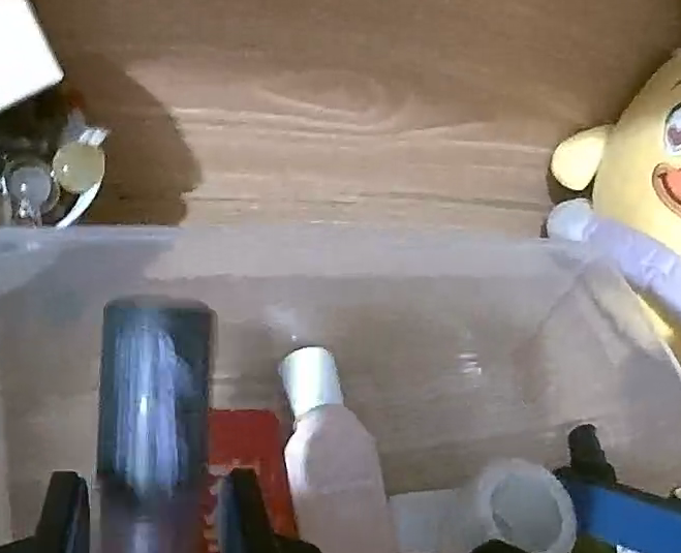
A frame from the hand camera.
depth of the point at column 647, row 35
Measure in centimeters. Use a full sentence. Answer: Looking through the camera, the point at column 647, row 35 is about 34.9cm away.
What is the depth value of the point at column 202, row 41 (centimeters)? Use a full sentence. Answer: The depth of the point at column 202, row 41 is 26.1cm.
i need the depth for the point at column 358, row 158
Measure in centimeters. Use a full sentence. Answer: Relative to the camera, the point at column 358, row 158 sits at a depth of 34.2cm.
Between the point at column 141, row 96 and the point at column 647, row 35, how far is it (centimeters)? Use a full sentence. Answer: A string stretched from the point at column 647, row 35 to the point at column 141, row 96 would measure 30.7cm.
